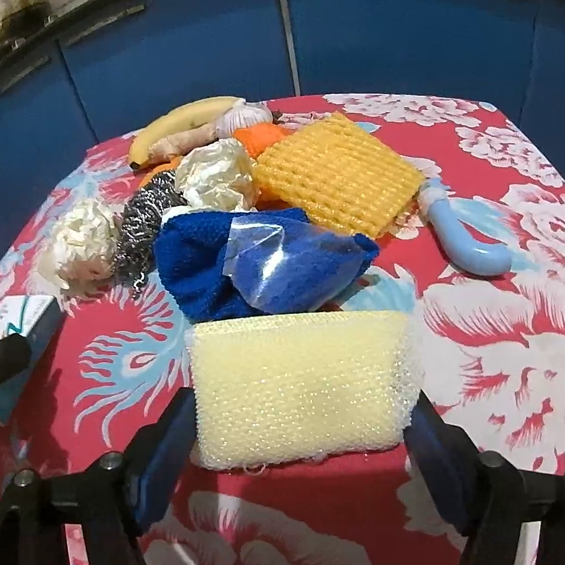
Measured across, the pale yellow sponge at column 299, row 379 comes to 5.2 centimetres.
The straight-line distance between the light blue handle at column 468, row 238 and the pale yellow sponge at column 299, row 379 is 11.3 centimetres.
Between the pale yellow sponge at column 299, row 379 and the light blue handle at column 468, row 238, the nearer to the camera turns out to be the pale yellow sponge.
